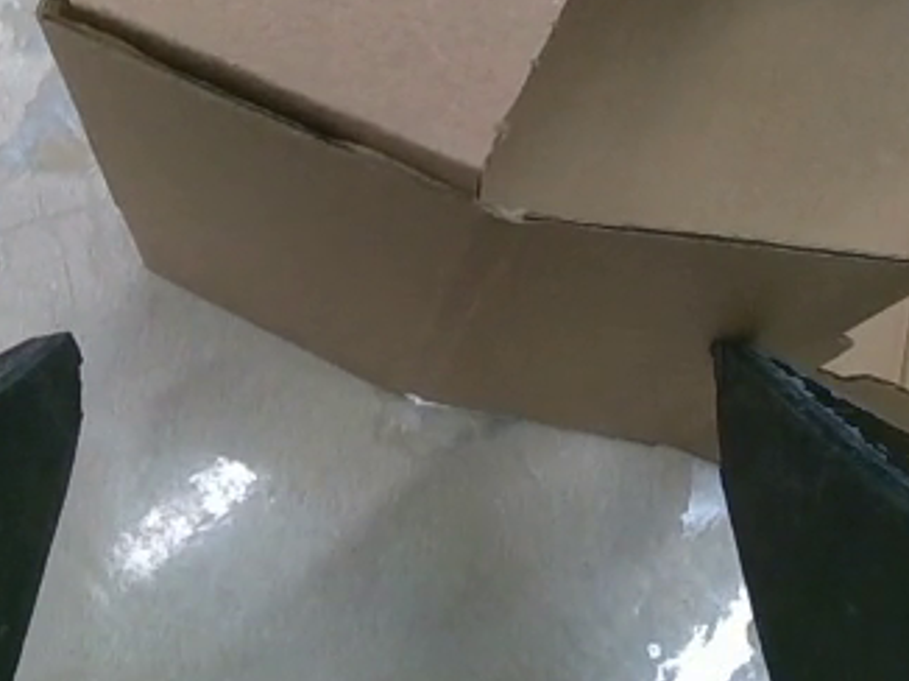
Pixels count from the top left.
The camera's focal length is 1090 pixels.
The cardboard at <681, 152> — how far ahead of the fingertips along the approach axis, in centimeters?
7.4 cm

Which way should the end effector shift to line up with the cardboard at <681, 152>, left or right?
right

